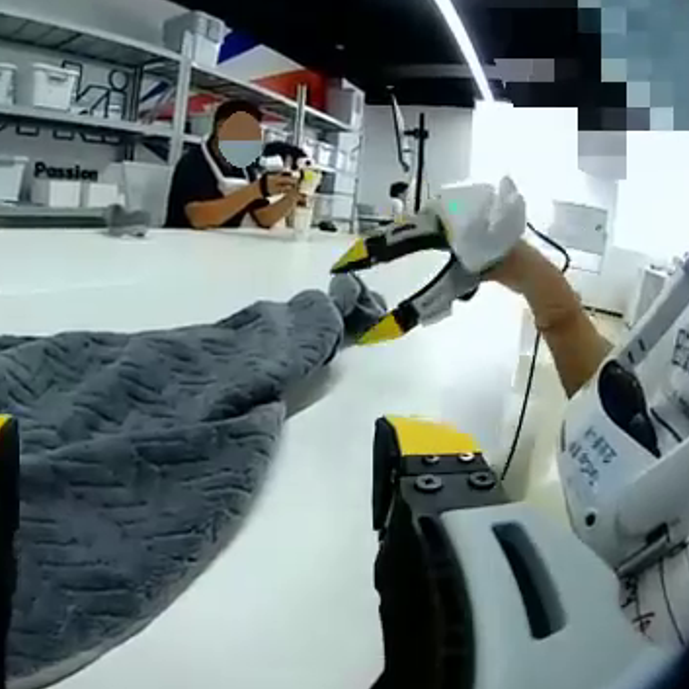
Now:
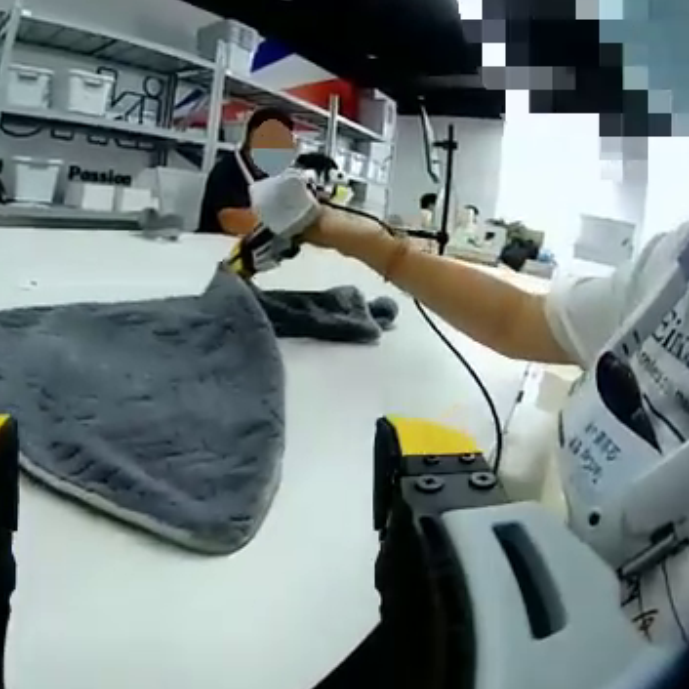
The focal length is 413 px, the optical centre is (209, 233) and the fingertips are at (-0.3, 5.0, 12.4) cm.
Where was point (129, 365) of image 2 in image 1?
[102, 373]
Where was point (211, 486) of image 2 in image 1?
[199, 488]
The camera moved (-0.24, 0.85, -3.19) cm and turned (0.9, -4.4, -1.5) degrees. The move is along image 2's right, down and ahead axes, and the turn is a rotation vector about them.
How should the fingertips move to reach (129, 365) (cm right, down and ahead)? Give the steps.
Same point in image 1: (102, 373)
Lens distortion: too large to triangulate
Estimated depth ≈ 35.7 cm
Right of the camera ≈ -7.2 cm
Down from the camera ≈ 12.0 cm
From the fingertips = (right, down, depth) - fingertips = (-7.2, 12.0, 35.7) - (-0.3, 5.0, 12.4) = (-6.9, 7.0, 23.3) cm
Between the fingers? no
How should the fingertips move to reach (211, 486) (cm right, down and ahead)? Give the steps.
Same point in image 1: (199, 488)
Lens distortion: too large to triangulate
Estimated depth ≈ 21.1 cm
Right of the camera ≈ 0.2 cm
Down from the camera ≈ 15.0 cm
From the fingertips = (right, down, depth) - fingertips = (0.2, 15.0, 21.1) - (-0.3, 5.0, 12.4) = (0.5, 10.0, 8.7) cm
Between the fingers? no
